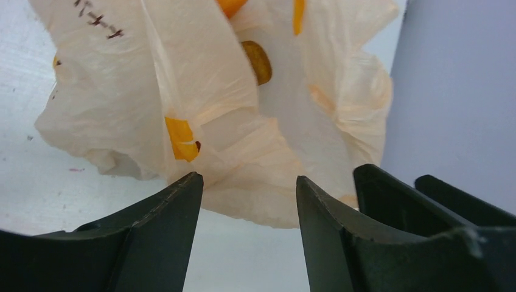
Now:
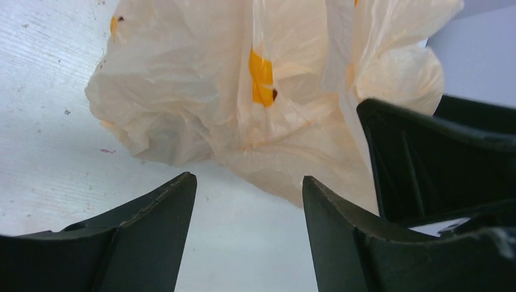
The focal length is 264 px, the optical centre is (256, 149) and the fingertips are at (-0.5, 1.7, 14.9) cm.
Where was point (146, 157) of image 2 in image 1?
[115, 174]
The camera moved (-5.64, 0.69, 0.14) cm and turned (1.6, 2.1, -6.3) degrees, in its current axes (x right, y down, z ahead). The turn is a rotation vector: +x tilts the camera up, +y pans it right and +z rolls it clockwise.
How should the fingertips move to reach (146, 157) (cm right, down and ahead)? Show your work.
Same point in image 1: (115, 174)
Lens distortion: small
With the camera's turn undone = (115, 174) rotated by (-1.6, -2.1, 6.3) degrees = (100, 165)
Parallax in x = 100 - 146 = -46 px
Pixels from centre = 100 - 256 = -156 px
Depth = (focal length * move right - pixels from centre * move ahead) / parallax = (264 * (-5.64) - (-156) * 0.14) / (-46) = (-1488.96 - (-21.84)) / (-46) = -1467.12 / (-46) = 31.9 cm
Right of the camera = (x - centre x) * depth / focal length = (146 - 256) * 31.9 / 264 = -13.3 cm
Down from the camera = (y - centre y) * depth / focal length = (157 - 149) * 31.9 / 264 = 1.0 cm
From the fingertips = (right, down, depth) - fingertips = (-13.3, 1.0, 31.9) - (-0.5, 1.7, 14.9) = (-12.8, -0.7, 17.0) cm
Would closing now pinch that exact spot? no
